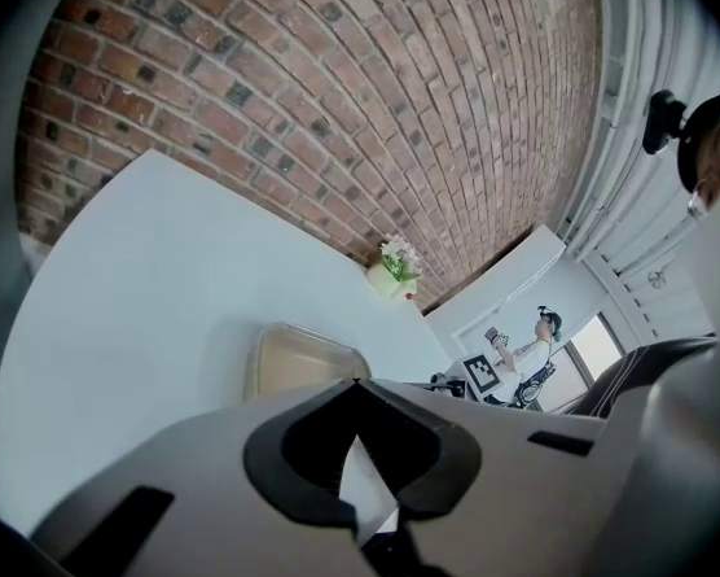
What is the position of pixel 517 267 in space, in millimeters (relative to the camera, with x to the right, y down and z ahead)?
(1184, -150, 1237)

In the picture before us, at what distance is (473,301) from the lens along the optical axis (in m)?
1.377

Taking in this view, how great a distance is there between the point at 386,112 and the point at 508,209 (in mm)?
962

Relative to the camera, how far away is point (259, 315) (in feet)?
0.816

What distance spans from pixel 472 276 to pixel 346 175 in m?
1.418

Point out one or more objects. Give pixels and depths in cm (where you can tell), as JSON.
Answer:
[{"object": "person", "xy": [536, 346]}, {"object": "container", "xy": [294, 363], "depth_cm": 23.4}]

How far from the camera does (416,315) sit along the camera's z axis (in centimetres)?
92.1

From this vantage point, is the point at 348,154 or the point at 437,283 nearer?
the point at 348,154

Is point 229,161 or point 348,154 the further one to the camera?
point 348,154

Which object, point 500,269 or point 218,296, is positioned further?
point 500,269

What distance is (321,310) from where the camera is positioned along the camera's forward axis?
0.372 meters

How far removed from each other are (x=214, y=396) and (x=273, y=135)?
44.4 cm

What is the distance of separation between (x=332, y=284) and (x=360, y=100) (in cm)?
42.3

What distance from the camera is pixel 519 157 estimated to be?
2.019 feet

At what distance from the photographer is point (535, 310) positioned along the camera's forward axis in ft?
6.165

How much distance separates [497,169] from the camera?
63.1cm

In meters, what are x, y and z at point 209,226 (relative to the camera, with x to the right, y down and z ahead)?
(-0.237, -0.097, 0.254)

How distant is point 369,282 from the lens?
0.687 metres
